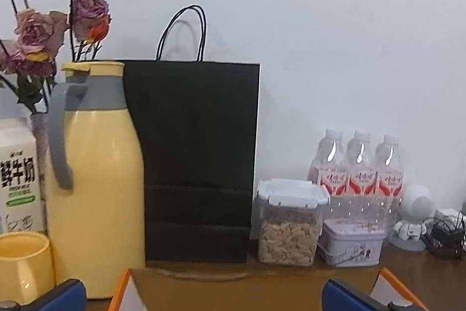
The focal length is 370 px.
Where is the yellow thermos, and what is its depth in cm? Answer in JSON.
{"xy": [93, 181], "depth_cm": 43.9}
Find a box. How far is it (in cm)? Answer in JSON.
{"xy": [246, 295], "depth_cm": 43.7}
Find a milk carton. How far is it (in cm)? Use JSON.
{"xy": [13, 177], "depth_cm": 51.5}
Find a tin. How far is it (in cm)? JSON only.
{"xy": [351, 245], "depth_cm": 59.6}
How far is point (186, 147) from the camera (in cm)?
58.0
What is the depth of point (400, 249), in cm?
68.0
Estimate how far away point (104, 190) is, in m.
0.448
